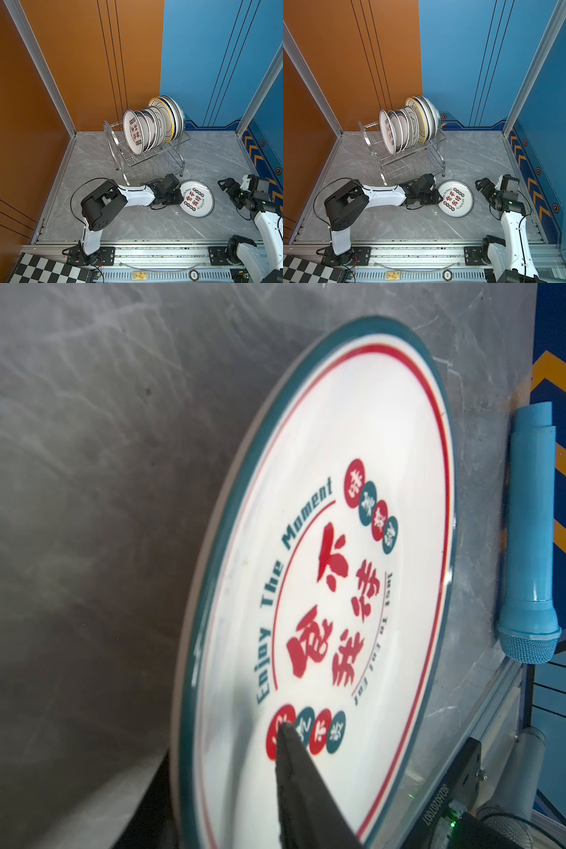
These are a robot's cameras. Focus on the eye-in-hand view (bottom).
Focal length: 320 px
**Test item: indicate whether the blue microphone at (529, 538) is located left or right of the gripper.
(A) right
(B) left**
(A) right

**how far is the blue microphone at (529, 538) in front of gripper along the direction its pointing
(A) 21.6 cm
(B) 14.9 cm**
(A) 21.6 cm

